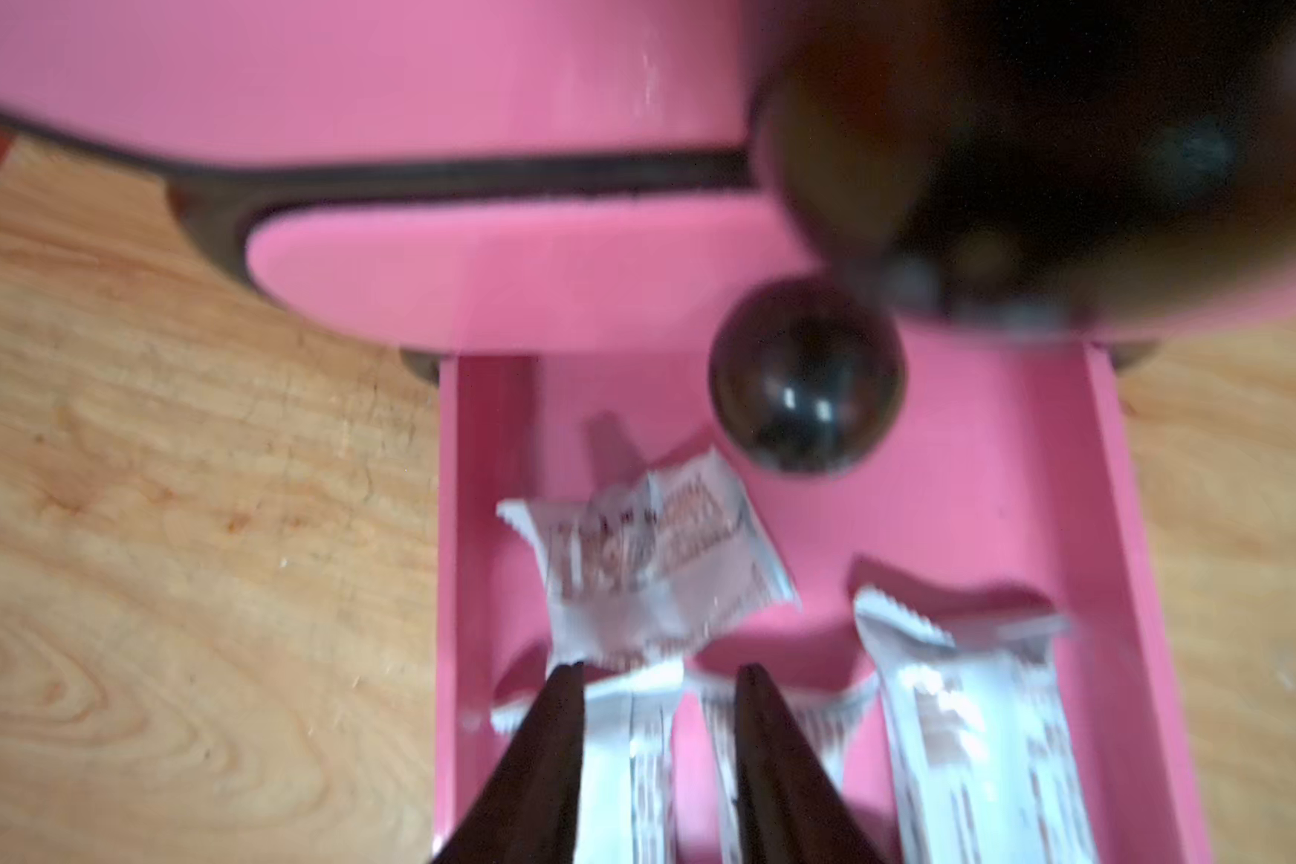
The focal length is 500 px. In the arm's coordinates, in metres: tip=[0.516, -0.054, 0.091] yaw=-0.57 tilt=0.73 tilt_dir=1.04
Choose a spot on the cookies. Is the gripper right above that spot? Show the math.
Cookies: at (663, 573)
Where the gripper would land: (654, 642)
Error right in the image ≈ 0.002 m
Error up in the image ≈ 0.017 m
Image right, in the arm's axes = (cos(yaw), sin(yaw)) = (cos(-0.57), sin(-0.57)) = (0.842, -0.540)
Image up, in the arm's axes = (-sin(yaw), cos(yaw)) = (0.540, 0.842)
Move = error right × image right + error up × image up = 0.002 × (0.842, -0.540) + 0.017 × (0.540, 0.842) = (0.011, 0.013) m
New position = tip + move = (0.516, -0.054) + (0.011, 0.013) = (0.527, -0.041) m
Distance to move = √(0.011² + 0.013²) = 0.017 m
Lined up (within 0.02 m)? 0.017 < 0.02, so yes
